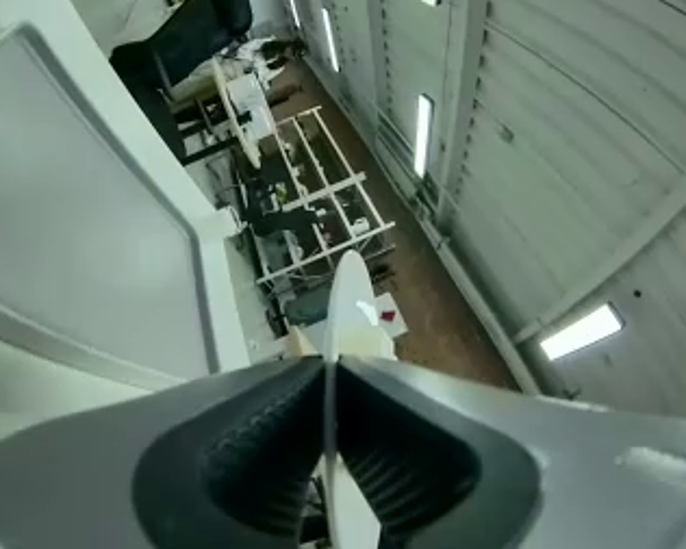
So how far away from us is pixel (433, 287) in this picture?
Options: 7.95 m | 3.79 m
3.79 m
depth of pixel (420, 20)
Options: 12.27 m | 2.47 m | 4.21 m | 7.19 m
2.47 m
Is pixel (485, 159) farther from the camera than pixel (626, 218), or is it the other way around?
Options: pixel (485, 159) | pixel (626, 218)
pixel (485, 159)
